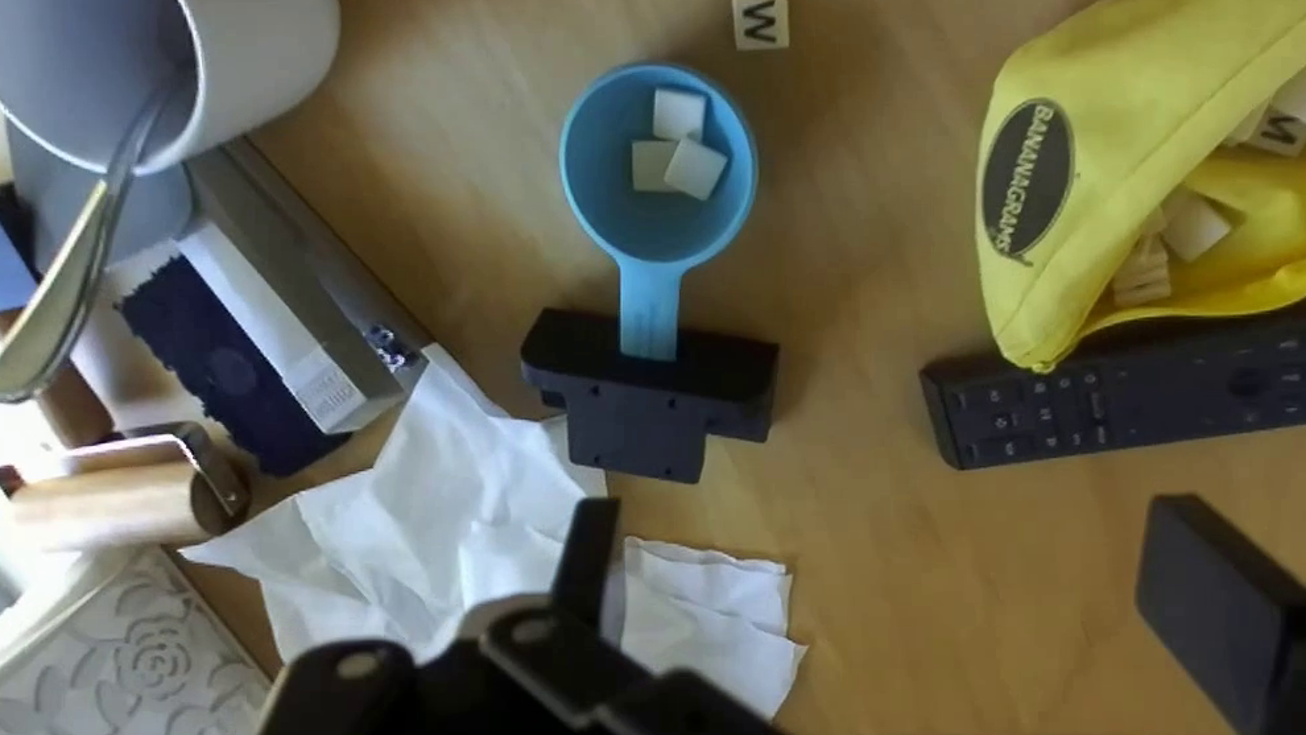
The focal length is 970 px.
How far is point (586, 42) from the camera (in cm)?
35.4
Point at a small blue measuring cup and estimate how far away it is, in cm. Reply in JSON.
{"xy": [657, 230], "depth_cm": 35.6}
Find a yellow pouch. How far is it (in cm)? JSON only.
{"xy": [1123, 103], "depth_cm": 29.3}
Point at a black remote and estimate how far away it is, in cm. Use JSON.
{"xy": [1187, 380], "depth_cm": 34.7}
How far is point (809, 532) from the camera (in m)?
0.444
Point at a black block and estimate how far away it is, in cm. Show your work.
Position in the image: (649, 405)
Endpoints: (527, 379), (770, 420)
Apparent span = √((770 − 527)² + (420 − 379)²) = 246 px
Real span ≈ 9.6 cm
Depth = focal length × real span / apparent span = 970 × 9.6 / 246 = 37.9 cm
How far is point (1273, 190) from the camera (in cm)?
31.5
